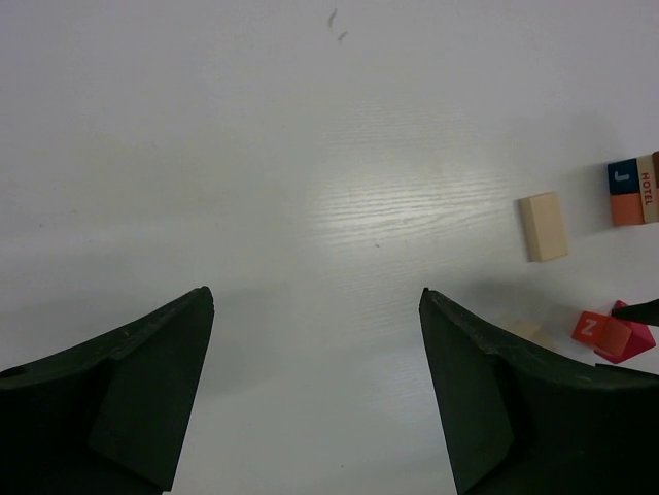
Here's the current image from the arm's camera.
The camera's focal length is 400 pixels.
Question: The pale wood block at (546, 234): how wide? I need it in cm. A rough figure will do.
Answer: A grasp on the pale wood block at (546, 234) requires a jaw opening of about 3 cm.

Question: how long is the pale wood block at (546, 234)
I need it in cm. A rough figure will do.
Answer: The real-world length of the pale wood block at (546, 234) comes to approximately 6 cm.

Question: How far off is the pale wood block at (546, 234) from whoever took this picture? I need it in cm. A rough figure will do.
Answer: From the viewpoint of this photo, the pale wood block at (546, 234) is 36 cm away.

